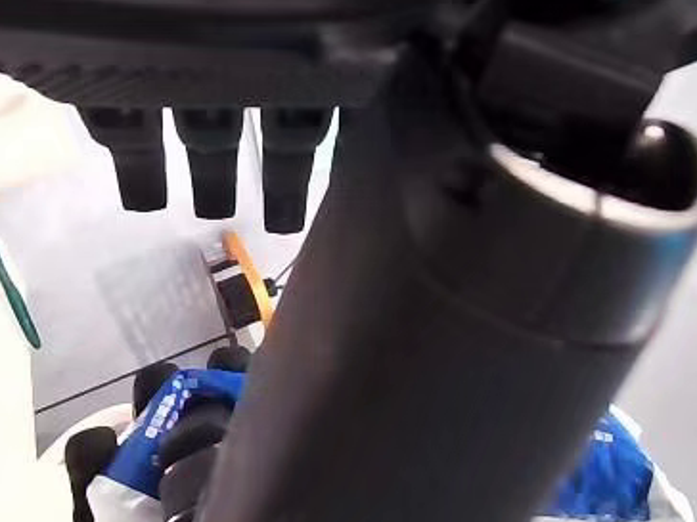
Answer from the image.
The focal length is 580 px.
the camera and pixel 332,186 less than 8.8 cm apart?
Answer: Yes.
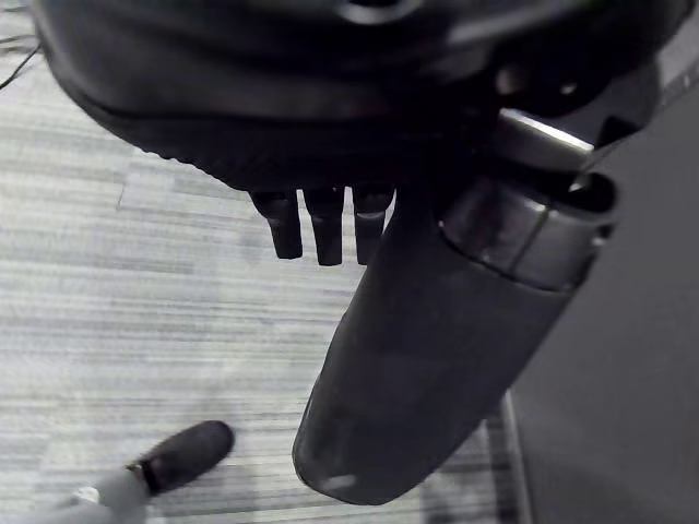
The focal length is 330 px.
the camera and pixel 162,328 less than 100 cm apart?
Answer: Yes.
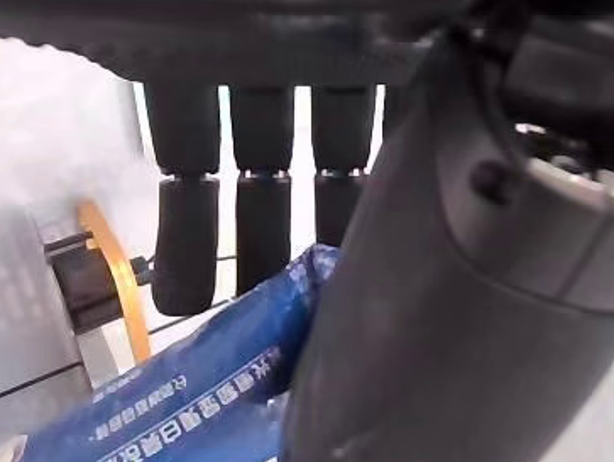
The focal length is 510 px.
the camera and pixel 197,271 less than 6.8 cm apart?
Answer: No.
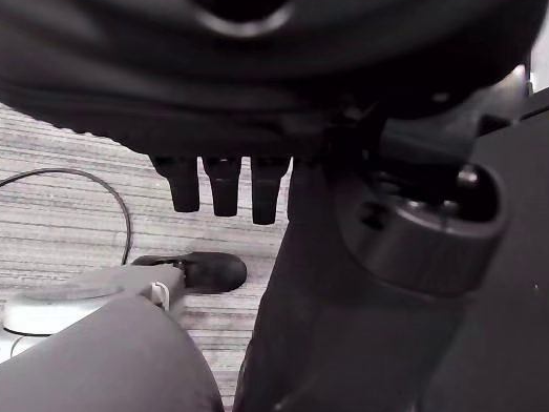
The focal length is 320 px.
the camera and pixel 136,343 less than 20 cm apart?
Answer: Yes.
